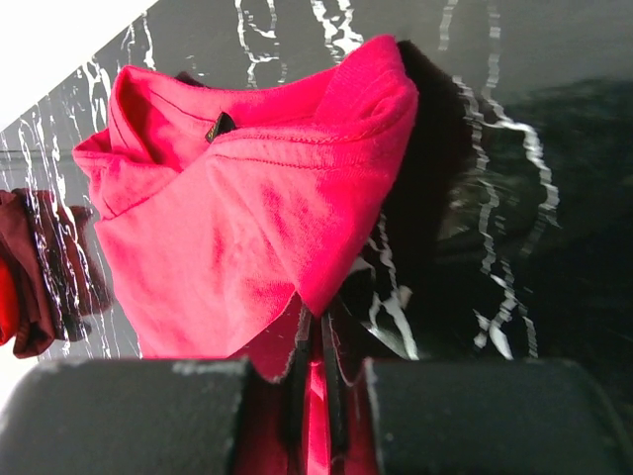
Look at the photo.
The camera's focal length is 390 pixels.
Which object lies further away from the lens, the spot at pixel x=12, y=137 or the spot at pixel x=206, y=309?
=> spot at pixel x=12, y=137
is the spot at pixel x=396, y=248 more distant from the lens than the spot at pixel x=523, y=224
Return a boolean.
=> True
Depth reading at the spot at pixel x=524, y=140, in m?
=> 0.096
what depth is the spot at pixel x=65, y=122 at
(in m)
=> 0.317
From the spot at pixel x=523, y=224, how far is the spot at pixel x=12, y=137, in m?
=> 0.555
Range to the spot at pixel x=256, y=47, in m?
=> 0.152
